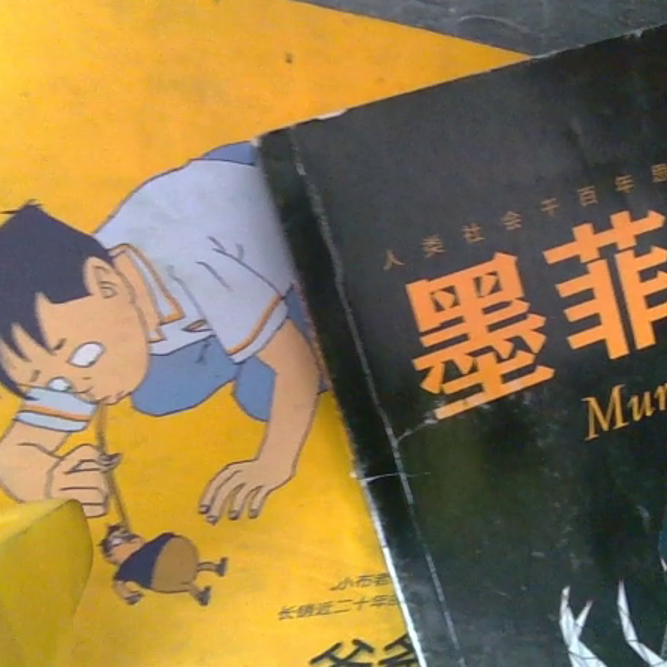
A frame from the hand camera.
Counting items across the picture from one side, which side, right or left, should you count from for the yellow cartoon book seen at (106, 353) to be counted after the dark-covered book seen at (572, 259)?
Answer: Right
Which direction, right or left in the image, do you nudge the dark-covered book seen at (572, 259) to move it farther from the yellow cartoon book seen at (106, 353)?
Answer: Right
